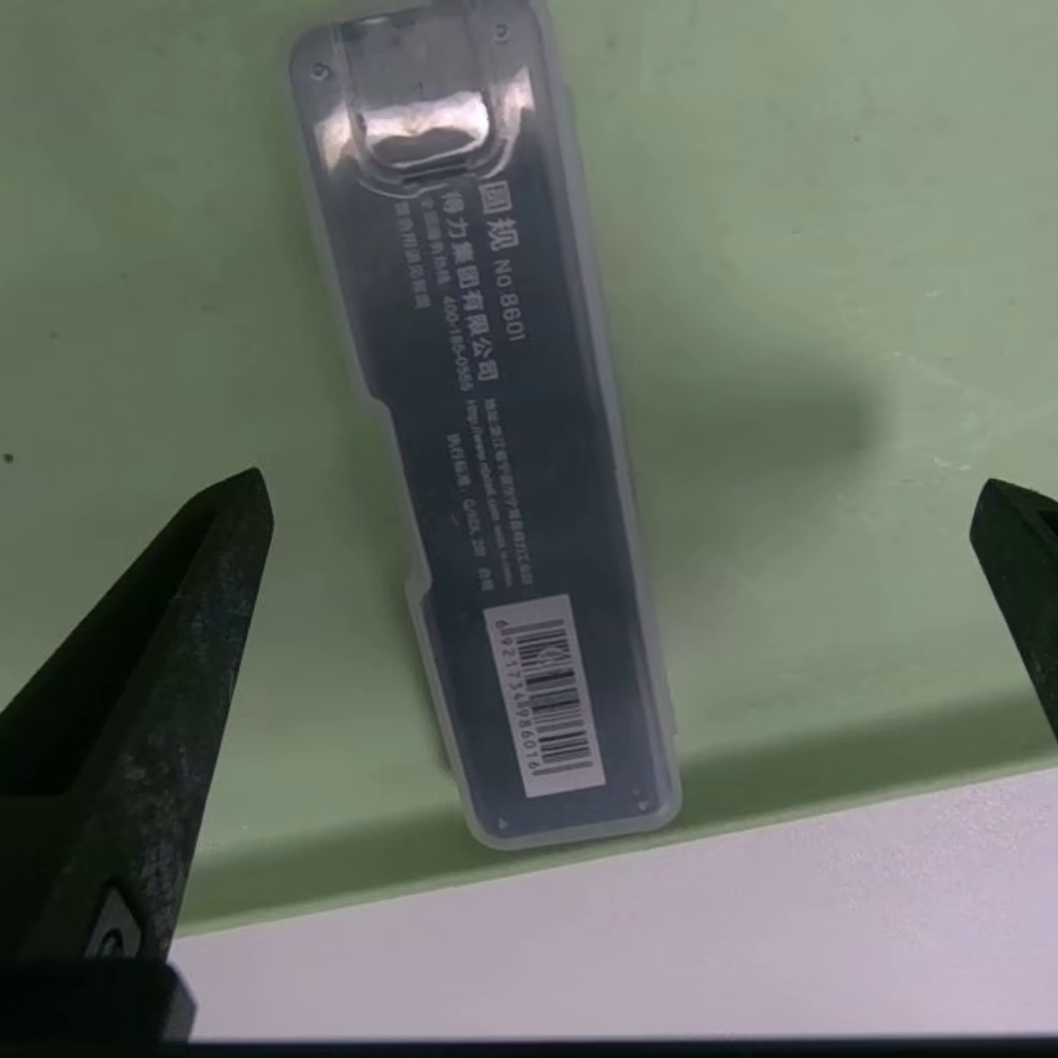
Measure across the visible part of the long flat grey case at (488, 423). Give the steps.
True size: about 3.2 cm
Edge pixels: (392, 440), (617, 402)
Size in pixels = sqrt((617 - 392)^2 + (440 - 402)^2) = 228 px
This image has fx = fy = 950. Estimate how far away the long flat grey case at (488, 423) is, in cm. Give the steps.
Depth = focal length * true size / size in pixels = 950 * 3.2 / 228 = 13.3 cm
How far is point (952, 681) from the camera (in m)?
0.16
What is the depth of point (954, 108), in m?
0.13
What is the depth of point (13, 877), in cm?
6.7
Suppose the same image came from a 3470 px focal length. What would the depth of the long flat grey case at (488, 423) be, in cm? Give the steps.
Depth = focal length * true size / size in pixels = 3470 * 3.2 / 228 = 48.7 cm
